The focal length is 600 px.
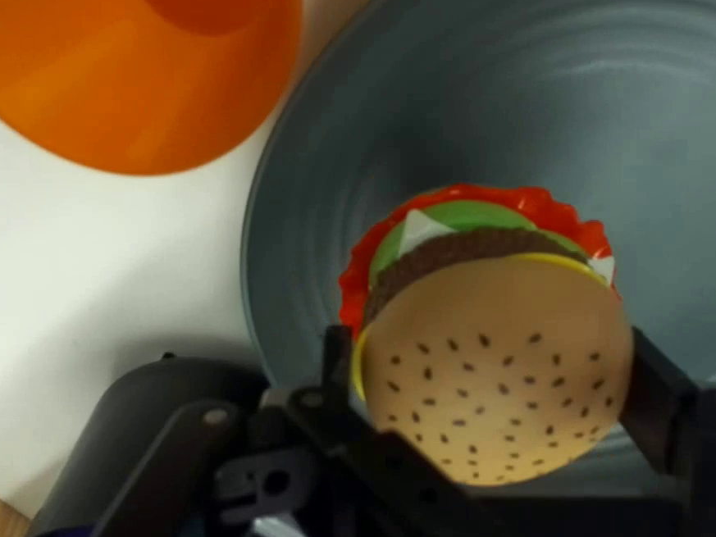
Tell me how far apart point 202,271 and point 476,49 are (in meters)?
0.138

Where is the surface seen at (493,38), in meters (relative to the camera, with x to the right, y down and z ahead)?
(0.043, -0.073, 0.192)

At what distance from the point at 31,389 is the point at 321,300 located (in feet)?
0.523

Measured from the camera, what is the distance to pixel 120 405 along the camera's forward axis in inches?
9.77

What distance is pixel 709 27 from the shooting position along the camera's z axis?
0.189m

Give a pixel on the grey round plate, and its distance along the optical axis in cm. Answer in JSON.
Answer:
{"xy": [698, 170], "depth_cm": 21.7}

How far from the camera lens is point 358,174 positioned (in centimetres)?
21.6

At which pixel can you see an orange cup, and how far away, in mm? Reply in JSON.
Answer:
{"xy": [107, 79], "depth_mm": 166}

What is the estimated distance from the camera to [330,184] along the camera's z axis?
0.702 feet

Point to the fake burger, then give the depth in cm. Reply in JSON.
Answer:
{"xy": [488, 334], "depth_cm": 12.9}

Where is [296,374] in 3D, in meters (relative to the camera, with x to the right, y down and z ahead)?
(-0.025, 0.043, 0.241)

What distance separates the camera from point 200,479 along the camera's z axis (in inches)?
3.80

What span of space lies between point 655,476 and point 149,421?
22.5cm

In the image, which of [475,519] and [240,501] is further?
[240,501]

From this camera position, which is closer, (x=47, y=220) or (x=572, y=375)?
(x=572, y=375)

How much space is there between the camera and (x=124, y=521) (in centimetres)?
8.8

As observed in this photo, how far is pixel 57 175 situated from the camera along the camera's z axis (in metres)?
0.230

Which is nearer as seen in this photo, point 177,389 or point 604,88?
point 604,88

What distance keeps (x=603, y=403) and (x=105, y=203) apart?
192 mm

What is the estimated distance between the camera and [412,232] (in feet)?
0.509
